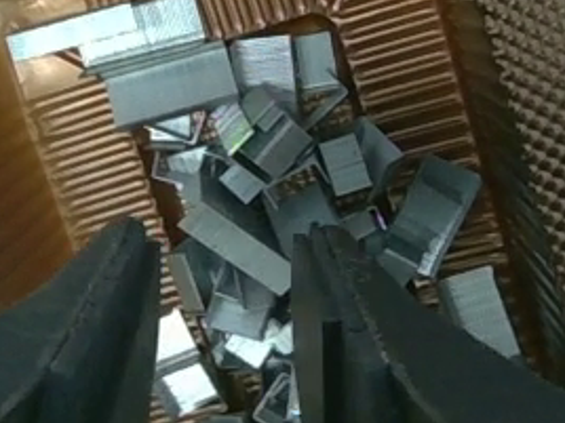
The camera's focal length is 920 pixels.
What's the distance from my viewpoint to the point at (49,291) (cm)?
10.8 centimetres.
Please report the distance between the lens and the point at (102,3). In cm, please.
18.6 centimetres.
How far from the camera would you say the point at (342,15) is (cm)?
18.6 centimetres.
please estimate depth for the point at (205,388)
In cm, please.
21.2 centimetres.
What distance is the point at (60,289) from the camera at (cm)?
10.8 centimetres.
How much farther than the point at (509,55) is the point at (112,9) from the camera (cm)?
3.9 centimetres.
